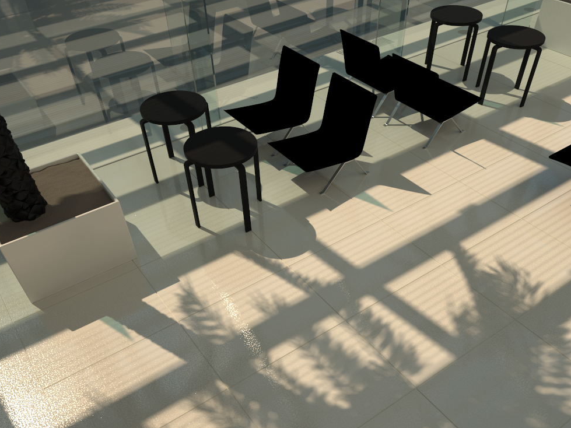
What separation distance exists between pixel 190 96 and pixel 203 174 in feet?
2.69

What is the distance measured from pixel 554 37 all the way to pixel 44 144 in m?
7.39

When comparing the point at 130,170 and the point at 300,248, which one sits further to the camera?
the point at 130,170

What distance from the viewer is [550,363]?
373cm

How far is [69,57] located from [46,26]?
1.07 ft

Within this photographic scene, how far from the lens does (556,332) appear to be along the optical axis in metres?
3.97

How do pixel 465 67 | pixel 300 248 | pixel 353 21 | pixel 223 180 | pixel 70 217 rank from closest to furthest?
1. pixel 70 217
2. pixel 300 248
3. pixel 223 180
4. pixel 353 21
5. pixel 465 67

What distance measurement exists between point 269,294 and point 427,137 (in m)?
3.18

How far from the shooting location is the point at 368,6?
24.0 feet

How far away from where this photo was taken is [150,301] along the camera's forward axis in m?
4.37

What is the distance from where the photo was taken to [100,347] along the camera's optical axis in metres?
3.98

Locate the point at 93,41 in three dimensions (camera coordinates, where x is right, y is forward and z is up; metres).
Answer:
(-1.91, 5.47, 1.68)

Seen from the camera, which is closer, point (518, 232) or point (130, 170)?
point (518, 232)

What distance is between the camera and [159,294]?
4.44 m

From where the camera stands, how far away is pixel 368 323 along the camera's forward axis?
4106 millimetres

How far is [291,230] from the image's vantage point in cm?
510

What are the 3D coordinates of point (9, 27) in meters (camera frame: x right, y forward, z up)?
(-2.48, 4.99, 1.65)

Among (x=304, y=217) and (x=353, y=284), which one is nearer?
(x=353, y=284)

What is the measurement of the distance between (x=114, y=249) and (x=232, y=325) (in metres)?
1.35

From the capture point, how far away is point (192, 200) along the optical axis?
196 inches

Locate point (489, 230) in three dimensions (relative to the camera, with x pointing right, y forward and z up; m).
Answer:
(1.99, 5.00, -0.16)

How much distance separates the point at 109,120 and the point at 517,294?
4586 millimetres

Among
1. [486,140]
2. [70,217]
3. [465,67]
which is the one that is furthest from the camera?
[465,67]
